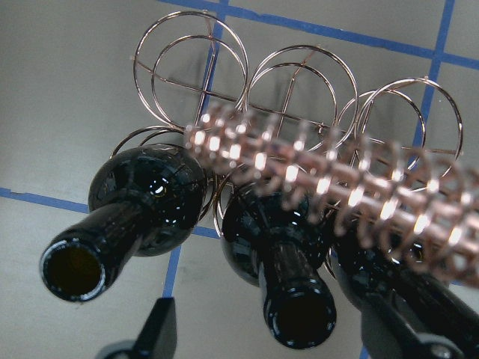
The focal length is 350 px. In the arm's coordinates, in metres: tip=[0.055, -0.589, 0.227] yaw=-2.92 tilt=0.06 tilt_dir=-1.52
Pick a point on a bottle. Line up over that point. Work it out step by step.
Bottle: at (147, 194)
Where the gripper would land: (267, 307)
Offset right in the picture ≈ -0.064 m
Offset up in the picture ≈ 0.050 m
Picture right, in the arm's axes = (cos(yaw), sin(yaw)) = (cos(-2.92), sin(-2.92)) = (-0.976, -0.220)
Picture up, in the arm's axes = (-sin(yaw), cos(yaw)) = (0.220, -0.976)
Move = offset right · picture right + offset up · picture up = -0.064 · (-0.976, -0.220) + 0.050 · (0.220, -0.976) = (0.073, -0.035) m
New position = tip + move = (0.055, -0.589) + (0.073, -0.035) = (0.128, -0.624) m
Distance to move = √(0.073² + (-0.035)²) = 0.081 m
Already lined up (within 0.02 m)? 0.081 ≥ 0.02, so no
